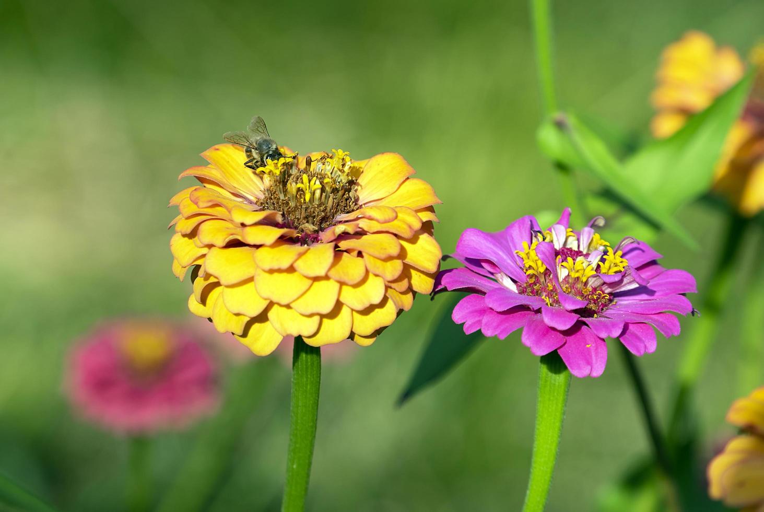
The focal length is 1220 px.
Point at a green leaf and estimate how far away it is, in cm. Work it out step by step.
Position in the image: (603, 169)
Edge pixels: (547, 121), (696, 245)
Apparent size = sqrt((696 - 547)^2 + (245 - 121)^2) = 194 px
True size: about 5.1 cm
Depth = focal length * true size / apparent size = 1220 * 5.1 / 194 = 32.1 cm
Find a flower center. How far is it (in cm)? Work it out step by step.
Position in the image: (572, 270)
Edge pixels: (522, 266), (624, 270)
Apparent size = sqrt((624 - 522)^2 + (270 - 266)^2) = 102 px
True size: about 2.3 cm
Depth = focal length * true size / apparent size = 1220 * 2.3 / 102 = 27.5 cm
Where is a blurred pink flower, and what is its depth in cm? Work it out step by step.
Position in the image: (140, 377)
Edge pixels: (67, 371), (217, 382)
Apparent size = sqrt((217 - 67)^2 + (382 - 371)^2) = 150 px
True size: about 5.6 cm
Depth = focal length * true size / apparent size = 1220 * 5.6 / 150 = 45.5 cm
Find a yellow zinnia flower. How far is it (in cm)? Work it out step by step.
Position in the image: (303, 244)
Edge pixels: (170, 247), (436, 244)
Apparent size = sqrt((436 - 170)^2 + (247 - 244)^2) = 266 px
True size: about 5.6 cm
Depth = focal length * true size / apparent size = 1220 * 5.6 / 266 = 25.7 cm
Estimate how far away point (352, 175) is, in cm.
29.4
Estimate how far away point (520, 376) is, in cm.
59.7
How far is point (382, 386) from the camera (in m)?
0.575
